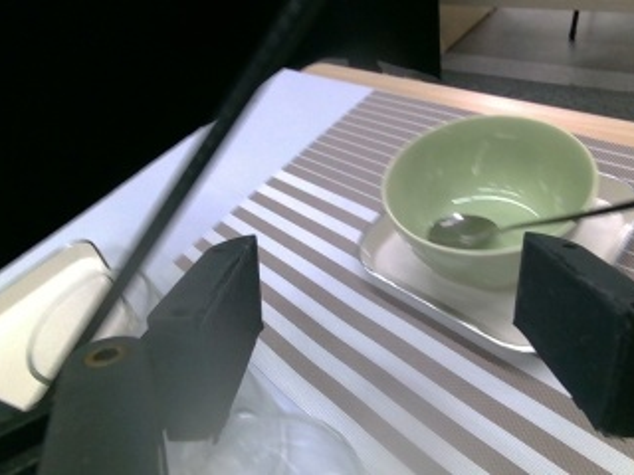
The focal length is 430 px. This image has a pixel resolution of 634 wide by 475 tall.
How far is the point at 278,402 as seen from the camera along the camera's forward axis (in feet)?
0.877

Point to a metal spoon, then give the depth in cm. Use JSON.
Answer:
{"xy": [464, 230], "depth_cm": 26.7}

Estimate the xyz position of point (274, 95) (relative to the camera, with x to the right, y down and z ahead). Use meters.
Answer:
(-0.053, -0.179, 0.548)

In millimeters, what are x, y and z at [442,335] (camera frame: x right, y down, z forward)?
(78, 61, 261)

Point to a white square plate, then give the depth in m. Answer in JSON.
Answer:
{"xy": [428, 291], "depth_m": 0.281}

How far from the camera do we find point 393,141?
1.335 ft

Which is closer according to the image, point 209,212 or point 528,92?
point 209,212

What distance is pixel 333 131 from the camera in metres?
0.451

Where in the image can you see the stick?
(201, 165)

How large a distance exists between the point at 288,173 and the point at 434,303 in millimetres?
218

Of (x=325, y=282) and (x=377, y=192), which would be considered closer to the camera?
(x=325, y=282)

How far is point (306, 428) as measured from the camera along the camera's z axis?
0.562 ft

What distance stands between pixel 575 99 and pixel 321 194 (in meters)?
1.371

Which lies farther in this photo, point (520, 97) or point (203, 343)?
point (520, 97)

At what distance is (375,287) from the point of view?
0.988ft

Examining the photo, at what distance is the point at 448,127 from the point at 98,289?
25.1 cm

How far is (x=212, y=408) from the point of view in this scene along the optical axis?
7.5 centimetres

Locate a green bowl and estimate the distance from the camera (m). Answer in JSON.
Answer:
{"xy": [486, 183], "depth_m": 0.296}

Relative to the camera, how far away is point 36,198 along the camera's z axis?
108.0 cm

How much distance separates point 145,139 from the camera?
1232 millimetres

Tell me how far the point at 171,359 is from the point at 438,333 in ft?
0.719
